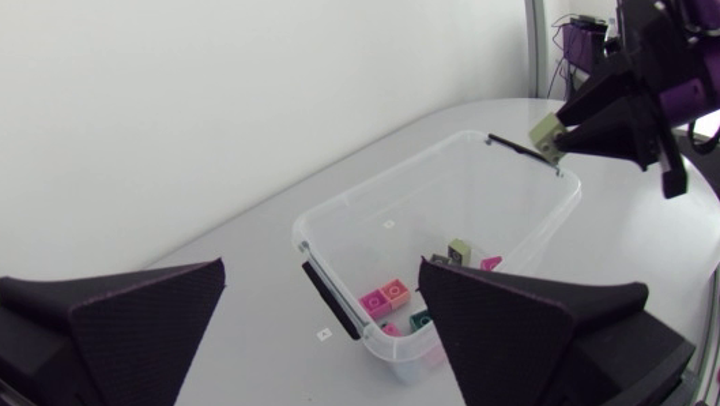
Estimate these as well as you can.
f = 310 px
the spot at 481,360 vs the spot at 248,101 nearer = the spot at 481,360
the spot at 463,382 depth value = 8.4 centimetres
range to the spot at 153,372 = 5.7 centimetres
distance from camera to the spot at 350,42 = 65.8 centimetres
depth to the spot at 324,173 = 72.9 centimetres
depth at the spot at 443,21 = 80.3 centimetres
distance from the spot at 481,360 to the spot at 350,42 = 72.0 centimetres
